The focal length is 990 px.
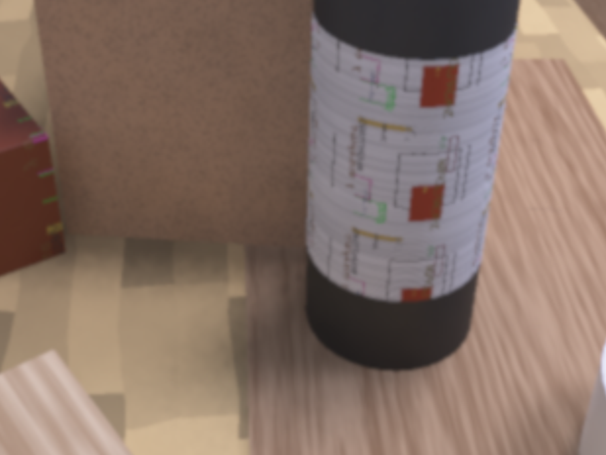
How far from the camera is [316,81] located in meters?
0.369

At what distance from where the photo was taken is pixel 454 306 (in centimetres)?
41.5

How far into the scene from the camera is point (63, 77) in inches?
17.33

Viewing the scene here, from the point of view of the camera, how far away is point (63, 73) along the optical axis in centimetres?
43.9

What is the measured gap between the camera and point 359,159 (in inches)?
14.41

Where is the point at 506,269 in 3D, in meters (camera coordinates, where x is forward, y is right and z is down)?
(0.480, 0.099, 0.020)

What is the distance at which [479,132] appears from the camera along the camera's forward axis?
36.2cm

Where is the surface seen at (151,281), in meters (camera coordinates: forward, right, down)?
(0.472, -0.071, 0.025)

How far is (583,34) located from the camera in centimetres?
68.3

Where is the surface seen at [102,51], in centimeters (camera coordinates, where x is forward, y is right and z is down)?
(43.1, -8.8, -7.7)

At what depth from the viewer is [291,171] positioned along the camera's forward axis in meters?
0.463

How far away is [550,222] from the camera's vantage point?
0.510 m
